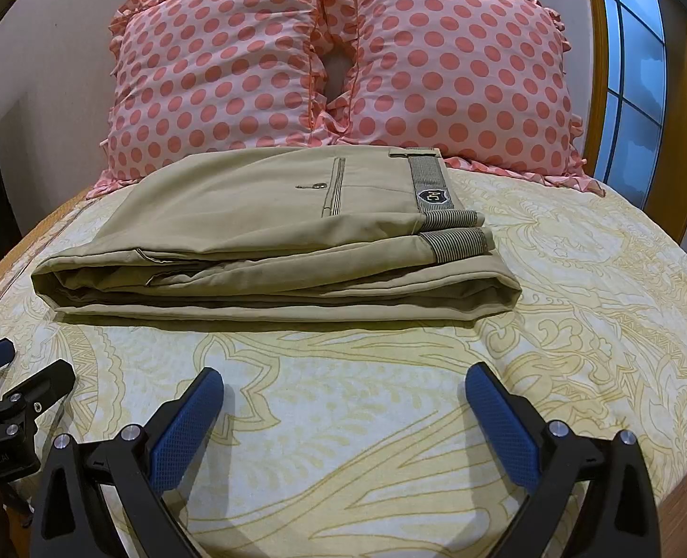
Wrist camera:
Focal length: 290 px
Give me the range from the camera to the spot at (238,85). [cm] Return JSON.
=> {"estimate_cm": 35.1}
How far does the camera sit from the spot at (142,292) in cm? Return JSON.
=> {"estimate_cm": 13.7}
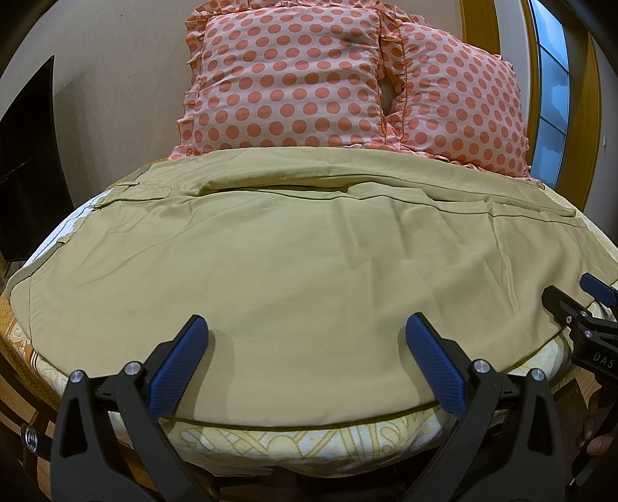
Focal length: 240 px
Give me the range from the camera to the spot at (112,248). [cm] Return JSON.
=> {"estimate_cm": 16.7}
How far does the camera sit from the spot at (399,308) in cm? Return JSON.
=> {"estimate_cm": 11.9}
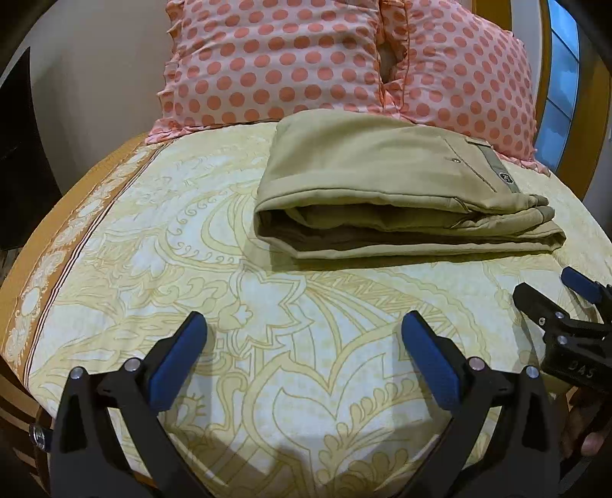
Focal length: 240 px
Give me the range from the camera to the spot at (274,317). [cm] Return JSON.
=> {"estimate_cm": 11.8}
How far does the camera sit from the spot at (124,255) in cm? Return JSON.
=> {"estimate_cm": 14.7}
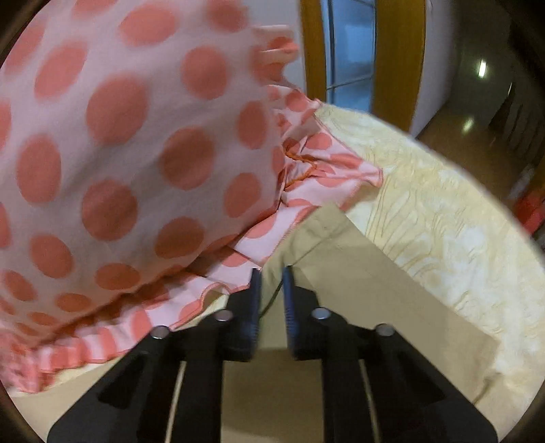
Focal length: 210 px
Give me the range from the camera to the spot at (427,324). [cm] Return JSON.
=> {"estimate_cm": 9.2}
How far does the camera sit from the spot at (317,261) in cm? Return JSON.
=> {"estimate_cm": 13.2}
